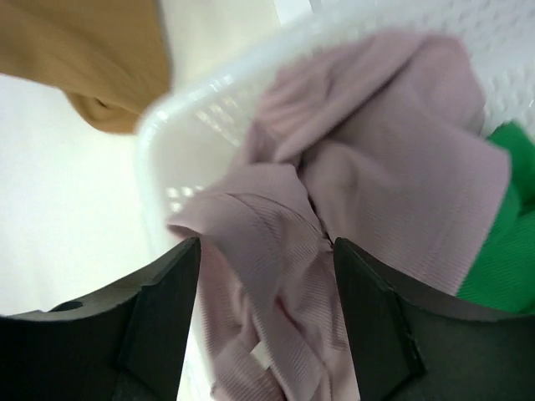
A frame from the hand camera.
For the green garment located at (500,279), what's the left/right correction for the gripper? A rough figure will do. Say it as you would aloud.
Four inches right.
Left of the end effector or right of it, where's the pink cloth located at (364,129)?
Right.
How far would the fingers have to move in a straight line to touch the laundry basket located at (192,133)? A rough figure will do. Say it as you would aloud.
Four inches.
